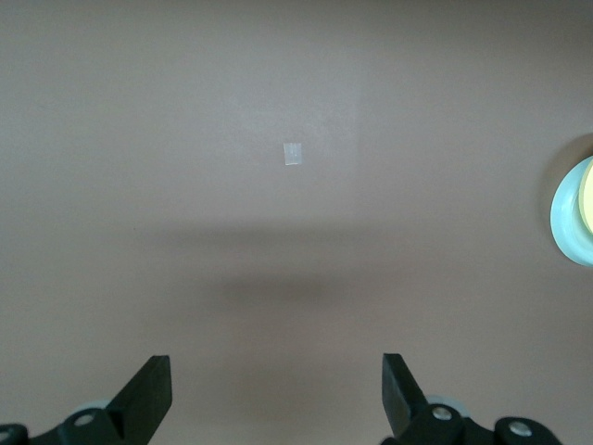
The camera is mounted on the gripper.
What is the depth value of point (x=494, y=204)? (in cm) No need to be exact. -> 54cm.
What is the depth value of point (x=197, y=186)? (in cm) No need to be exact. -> 51cm.
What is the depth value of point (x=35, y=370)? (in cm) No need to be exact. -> 54cm.
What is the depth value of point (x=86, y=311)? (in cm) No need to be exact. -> 53cm.
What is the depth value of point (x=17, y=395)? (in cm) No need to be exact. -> 55cm.
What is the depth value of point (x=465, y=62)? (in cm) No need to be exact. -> 50cm.
